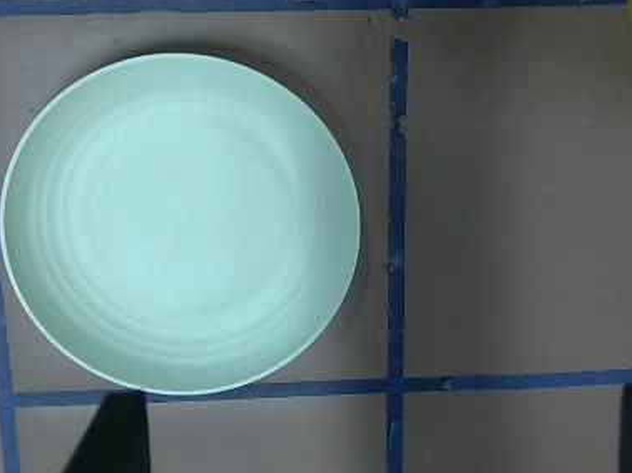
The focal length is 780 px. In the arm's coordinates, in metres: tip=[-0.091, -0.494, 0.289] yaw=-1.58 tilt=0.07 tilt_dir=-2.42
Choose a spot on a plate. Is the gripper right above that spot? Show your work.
Plate: at (178, 213)
Going straight down, the gripper lands at: (319, 151)
Offset right in the picture ≈ -0.083 m
Offset up in the picture ≈ -0.038 m
Picture right, in the arm's axes = (cos(yaw), sin(yaw)) = (cos(-1.58), sin(-1.58)) = (-0.009, -1.000)
Picture up, in the arm's axes = (-sin(yaw), cos(yaw)) = (1.000, -0.009)
Move = offset right × picture right + offset up × picture up = -0.083 × (-0.009, -1.000) + (-0.038) × (1.000, -0.009) = (-0.037, 0.083) m
New position = tip + move = (-0.091, -0.494) + (-0.037, 0.083) = (-0.128, -0.411) m
Distance to move = √((-0.037)² + 0.083²) = 0.091 m
Lined up (within 0.02 m)? 0.091 ≥ 0.02, so no
